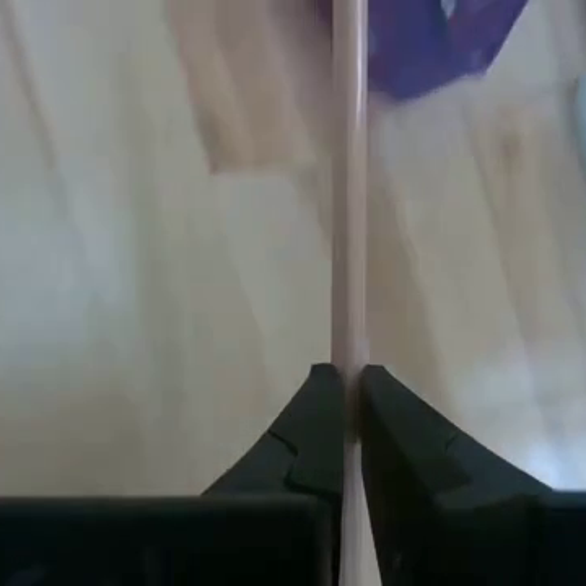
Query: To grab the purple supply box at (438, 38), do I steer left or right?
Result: right
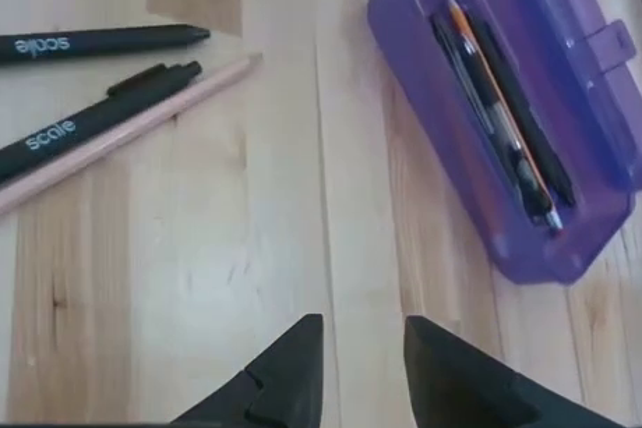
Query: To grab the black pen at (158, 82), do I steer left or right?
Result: left
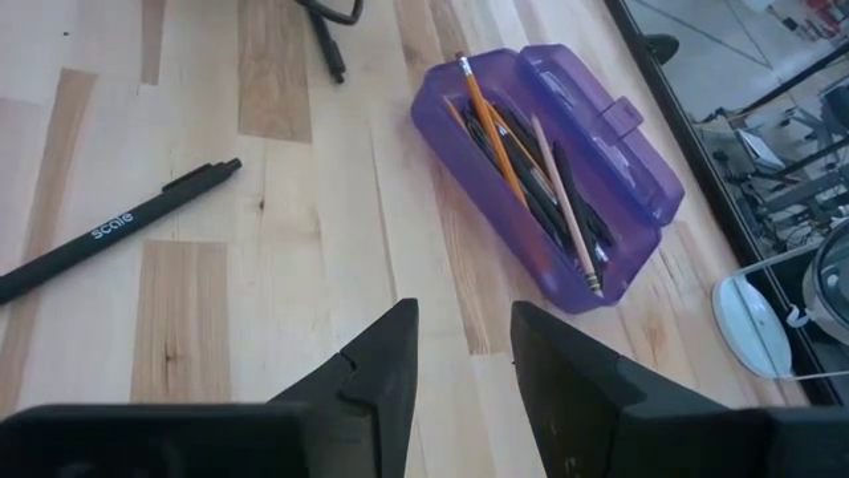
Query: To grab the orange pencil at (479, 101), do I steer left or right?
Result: right
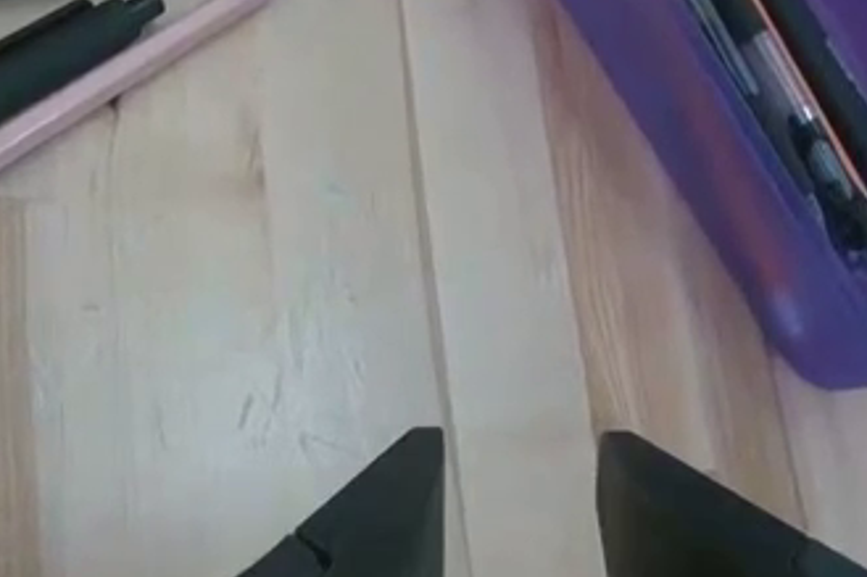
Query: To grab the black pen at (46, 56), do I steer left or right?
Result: left
